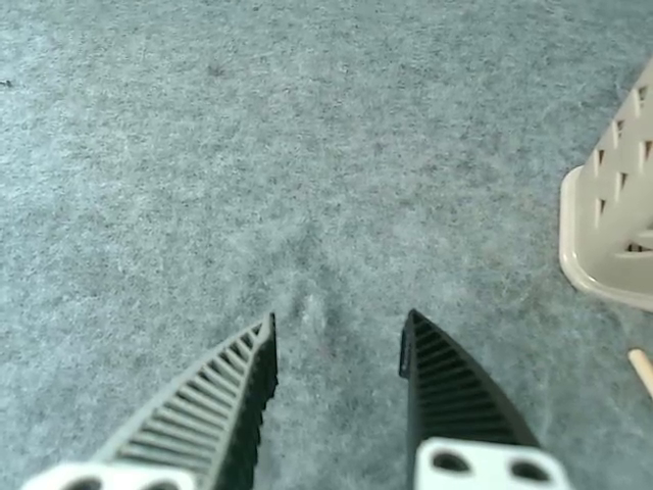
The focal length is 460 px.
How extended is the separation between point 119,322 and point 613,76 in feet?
0.940

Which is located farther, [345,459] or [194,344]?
[194,344]

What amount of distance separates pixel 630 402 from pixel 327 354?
0.370ft

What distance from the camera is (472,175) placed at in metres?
0.226

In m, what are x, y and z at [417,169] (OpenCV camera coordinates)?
(0.046, -0.038, 0.229)

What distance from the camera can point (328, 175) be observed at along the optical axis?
230 mm

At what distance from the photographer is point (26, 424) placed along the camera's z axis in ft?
0.579

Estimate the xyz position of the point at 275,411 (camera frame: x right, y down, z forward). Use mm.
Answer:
(-19, 62, 174)

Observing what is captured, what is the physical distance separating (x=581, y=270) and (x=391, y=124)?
0.117m

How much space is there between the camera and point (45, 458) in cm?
17.0

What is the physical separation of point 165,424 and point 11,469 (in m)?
0.127

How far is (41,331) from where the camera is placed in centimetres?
19.6

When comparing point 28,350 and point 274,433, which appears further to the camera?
point 28,350

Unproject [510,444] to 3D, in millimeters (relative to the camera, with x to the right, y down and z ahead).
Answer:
(31, 33, 78)

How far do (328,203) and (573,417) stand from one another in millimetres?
132

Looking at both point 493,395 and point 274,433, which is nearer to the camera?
point 493,395

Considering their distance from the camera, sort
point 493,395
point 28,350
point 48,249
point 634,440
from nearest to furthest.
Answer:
point 493,395 → point 634,440 → point 28,350 → point 48,249

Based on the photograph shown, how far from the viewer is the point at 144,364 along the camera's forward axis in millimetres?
185

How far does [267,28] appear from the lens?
0.971 feet

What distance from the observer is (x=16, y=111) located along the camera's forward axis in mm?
265

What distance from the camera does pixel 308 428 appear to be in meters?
0.170

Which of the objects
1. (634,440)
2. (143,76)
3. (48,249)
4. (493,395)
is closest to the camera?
(493,395)
